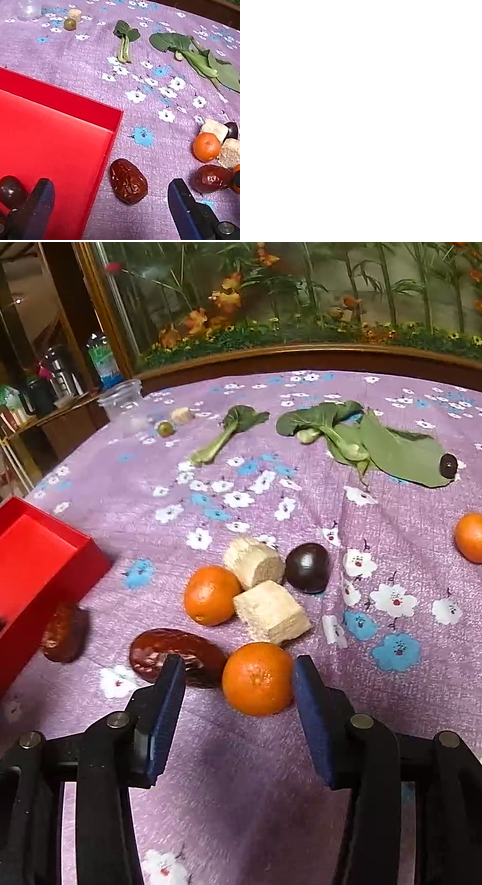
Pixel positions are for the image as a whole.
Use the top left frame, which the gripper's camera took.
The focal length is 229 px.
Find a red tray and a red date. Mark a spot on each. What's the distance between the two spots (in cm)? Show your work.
Red tray: at (22, 95), depth ≈ 25.2 cm
Red date: at (128, 180), depth ≈ 19.2 cm
Offset in the image plane ≈ 14.3 cm
Depth offset = 25.2 - 19.2 = 6.0 cm
Distance = sqrt(offset in the image plane^2 + depth offset^2) = sqrt(14.3^2 + 6.0^2) = 15.5 cm
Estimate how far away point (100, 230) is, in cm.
17.7
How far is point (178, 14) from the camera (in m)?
0.597
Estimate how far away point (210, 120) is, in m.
0.263
